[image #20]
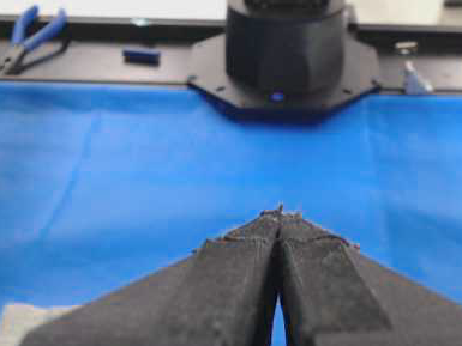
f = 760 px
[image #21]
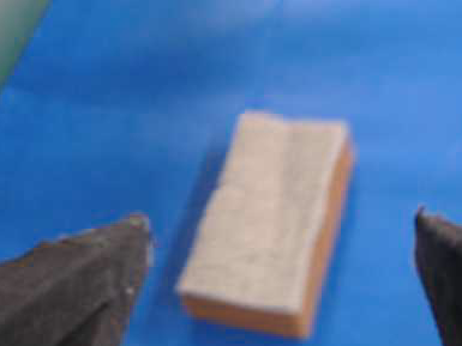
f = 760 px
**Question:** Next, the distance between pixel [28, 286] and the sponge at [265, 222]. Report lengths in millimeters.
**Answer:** It comes to 243 mm.

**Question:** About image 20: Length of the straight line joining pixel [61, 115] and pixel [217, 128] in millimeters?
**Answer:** The distance is about 153 mm.

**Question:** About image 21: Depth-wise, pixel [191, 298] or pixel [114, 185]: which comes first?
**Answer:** Looks like pixel [191, 298].

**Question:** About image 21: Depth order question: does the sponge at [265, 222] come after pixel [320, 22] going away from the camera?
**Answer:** nope

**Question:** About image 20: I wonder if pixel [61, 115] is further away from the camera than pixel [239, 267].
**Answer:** yep

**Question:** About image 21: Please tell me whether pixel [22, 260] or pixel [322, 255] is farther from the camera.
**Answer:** Pixel [322, 255] is deeper.

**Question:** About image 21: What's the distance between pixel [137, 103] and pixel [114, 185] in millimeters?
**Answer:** My estimate is 59 mm.

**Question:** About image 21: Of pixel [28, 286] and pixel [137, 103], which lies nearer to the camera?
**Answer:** It's pixel [28, 286].

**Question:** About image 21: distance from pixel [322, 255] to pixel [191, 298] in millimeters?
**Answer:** I'd say 65 mm.

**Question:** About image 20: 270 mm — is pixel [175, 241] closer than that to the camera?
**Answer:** nope

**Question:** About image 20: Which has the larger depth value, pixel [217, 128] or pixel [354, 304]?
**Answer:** pixel [217, 128]

